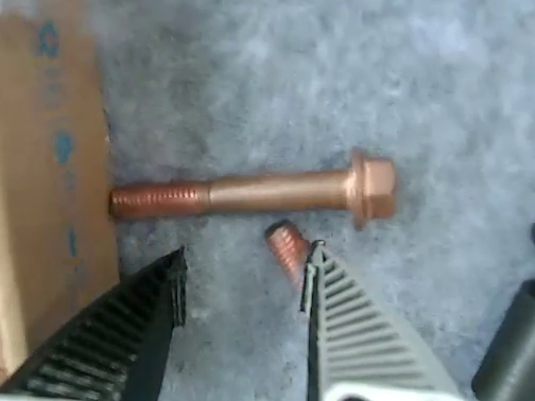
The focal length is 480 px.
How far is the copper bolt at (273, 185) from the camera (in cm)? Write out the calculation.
Real span ≈ 6.2 cm
Opposite edges: (154, 183), (395, 188)
Apparent span = sqrt((395 - 154)^2 + (188 - 183)^2) = 241 px
Depth = focal length * real span / apparent span = 480 * 6.2 / 241 = 12.3 cm
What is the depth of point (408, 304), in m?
0.14
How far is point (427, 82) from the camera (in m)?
0.11
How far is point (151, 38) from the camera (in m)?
0.12
